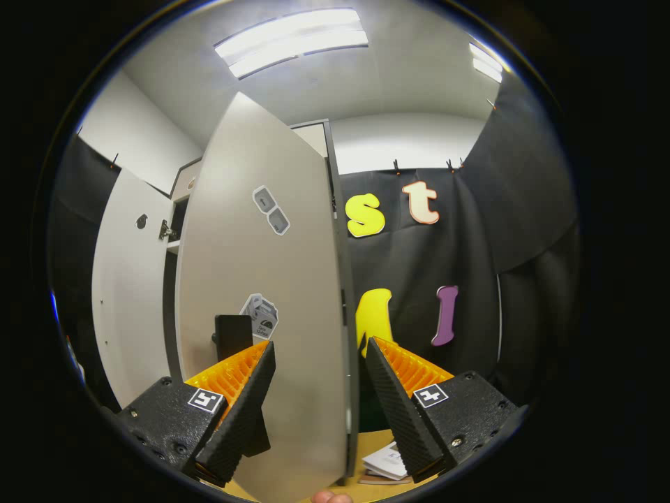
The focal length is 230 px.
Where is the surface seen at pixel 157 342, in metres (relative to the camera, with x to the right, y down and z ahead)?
(-0.428, 0.254, 0.364)

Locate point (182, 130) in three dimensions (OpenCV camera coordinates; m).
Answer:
(-1.508, -1.429, 1.525)

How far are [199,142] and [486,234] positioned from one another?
265.3cm

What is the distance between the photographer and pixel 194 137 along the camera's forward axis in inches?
65.48

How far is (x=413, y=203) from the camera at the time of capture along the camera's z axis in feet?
3.317

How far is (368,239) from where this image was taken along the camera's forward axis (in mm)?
915

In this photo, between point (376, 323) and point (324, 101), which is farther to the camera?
point (324, 101)

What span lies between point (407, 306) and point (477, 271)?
501mm

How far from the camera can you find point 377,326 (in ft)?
2.494

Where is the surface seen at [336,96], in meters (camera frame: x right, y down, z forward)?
(0.055, -1.596, 1.546)

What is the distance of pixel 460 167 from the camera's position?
1311mm

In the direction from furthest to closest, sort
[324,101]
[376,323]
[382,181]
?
[324,101] > [382,181] > [376,323]

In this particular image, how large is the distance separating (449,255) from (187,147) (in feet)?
7.807

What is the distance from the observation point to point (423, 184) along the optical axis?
1097mm

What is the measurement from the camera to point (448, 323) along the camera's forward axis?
83.3 centimetres

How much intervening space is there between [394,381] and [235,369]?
0.275 feet

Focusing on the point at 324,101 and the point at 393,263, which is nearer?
the point at 393,263

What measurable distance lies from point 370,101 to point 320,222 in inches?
80.67

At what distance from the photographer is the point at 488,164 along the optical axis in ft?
3.376

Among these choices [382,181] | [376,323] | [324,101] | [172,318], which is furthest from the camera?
[324,101]

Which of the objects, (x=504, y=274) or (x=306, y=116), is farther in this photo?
(x=306, y=116)

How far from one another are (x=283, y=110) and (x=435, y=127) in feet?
4.696

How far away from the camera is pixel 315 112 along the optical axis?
1.734 m
